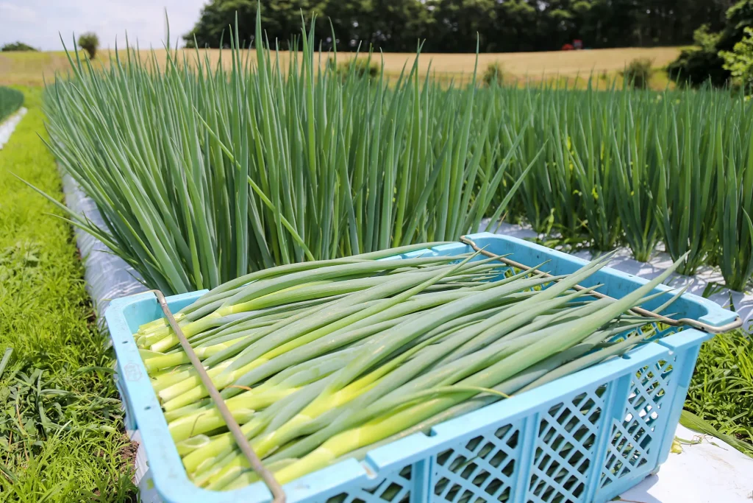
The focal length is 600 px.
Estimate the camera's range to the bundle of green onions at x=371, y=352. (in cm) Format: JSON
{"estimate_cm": 49.2}
